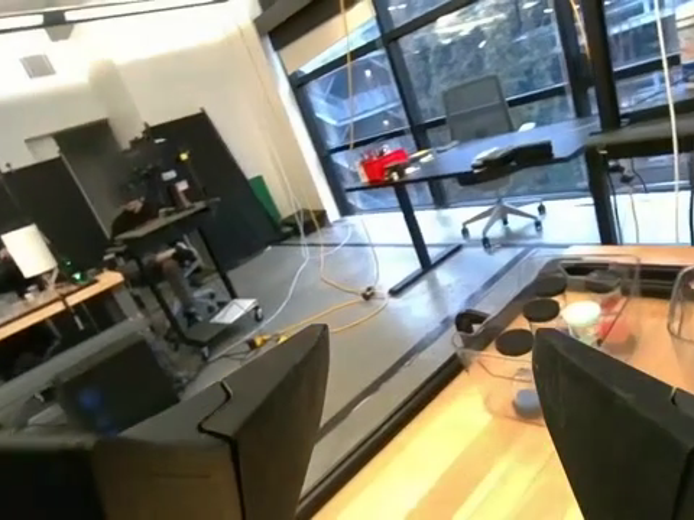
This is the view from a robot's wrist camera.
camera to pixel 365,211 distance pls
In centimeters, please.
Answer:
~537.1 centimeters
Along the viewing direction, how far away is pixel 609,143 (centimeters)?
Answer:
~106.0 centimeters
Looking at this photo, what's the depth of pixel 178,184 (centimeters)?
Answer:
~329.4 centimeters
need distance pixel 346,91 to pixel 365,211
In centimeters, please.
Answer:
~131.8 centimeters
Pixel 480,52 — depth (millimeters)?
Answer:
~3551 millimeters
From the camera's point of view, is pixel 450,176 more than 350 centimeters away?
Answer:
no
